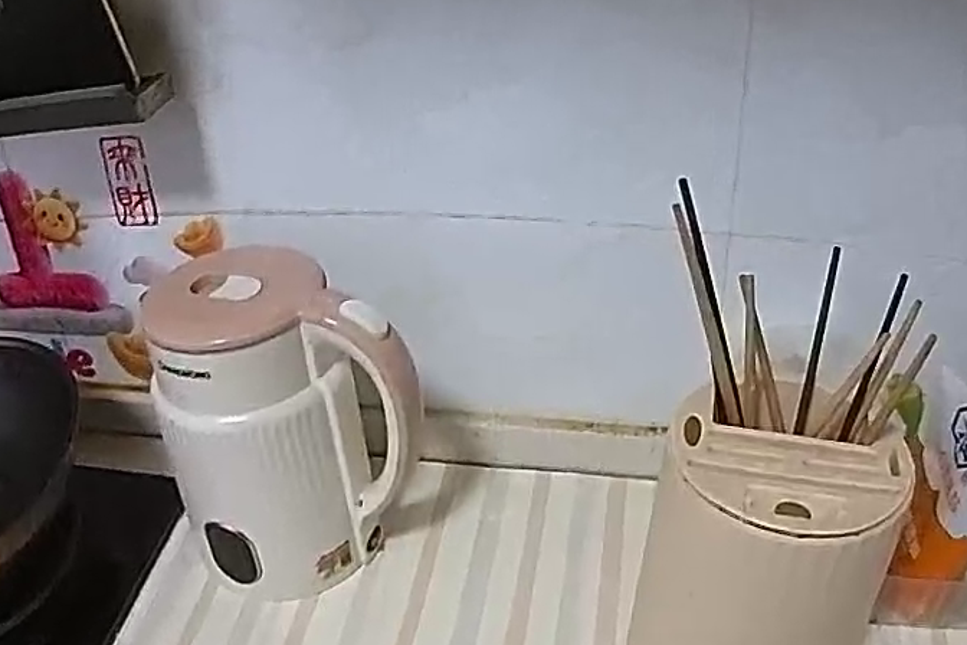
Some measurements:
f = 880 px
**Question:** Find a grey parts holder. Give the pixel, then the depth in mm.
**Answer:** Can't see any grey parts holder

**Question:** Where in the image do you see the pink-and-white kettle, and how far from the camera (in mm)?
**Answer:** (x=281, y=438), 568 mm

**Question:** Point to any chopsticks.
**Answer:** (x=812, y=370)

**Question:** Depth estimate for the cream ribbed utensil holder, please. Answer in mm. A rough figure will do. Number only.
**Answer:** 447

